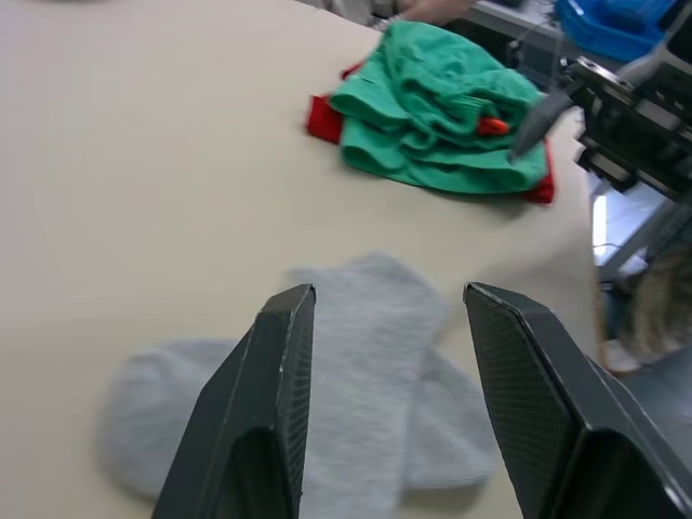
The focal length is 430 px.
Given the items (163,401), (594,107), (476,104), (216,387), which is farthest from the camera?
(476,104)

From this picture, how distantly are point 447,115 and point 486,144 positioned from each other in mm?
43

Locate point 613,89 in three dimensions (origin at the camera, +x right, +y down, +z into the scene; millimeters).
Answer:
(147, -94, 231)

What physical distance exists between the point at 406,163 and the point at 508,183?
0.289ft

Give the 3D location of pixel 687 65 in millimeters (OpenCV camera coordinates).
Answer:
(167, -95, 205)

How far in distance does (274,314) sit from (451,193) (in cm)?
29.7

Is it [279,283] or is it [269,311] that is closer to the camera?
[269,311]

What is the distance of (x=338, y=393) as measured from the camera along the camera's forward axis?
197 millimetres

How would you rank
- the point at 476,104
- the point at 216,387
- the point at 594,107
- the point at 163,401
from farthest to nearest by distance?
the point at 476,104, the point at 594,107, the point at 163,401, the point at 216,387

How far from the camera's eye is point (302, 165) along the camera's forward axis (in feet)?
1.079

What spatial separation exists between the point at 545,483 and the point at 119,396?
0.167m

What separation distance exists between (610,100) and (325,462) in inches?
9.44

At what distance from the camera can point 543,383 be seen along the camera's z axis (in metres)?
0.064

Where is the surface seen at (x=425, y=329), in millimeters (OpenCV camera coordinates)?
(44, 39, 235)

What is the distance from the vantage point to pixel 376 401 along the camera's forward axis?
197 millimetres

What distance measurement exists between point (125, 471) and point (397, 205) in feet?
0.773

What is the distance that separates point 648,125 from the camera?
23.0cm

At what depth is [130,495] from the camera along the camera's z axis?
15.3cm

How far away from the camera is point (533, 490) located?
0.219ft

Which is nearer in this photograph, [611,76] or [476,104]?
[611,76]

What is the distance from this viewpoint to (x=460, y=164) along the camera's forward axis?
1.158 feet

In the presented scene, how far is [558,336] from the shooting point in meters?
0.070

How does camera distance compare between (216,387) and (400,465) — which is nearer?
(216,387)
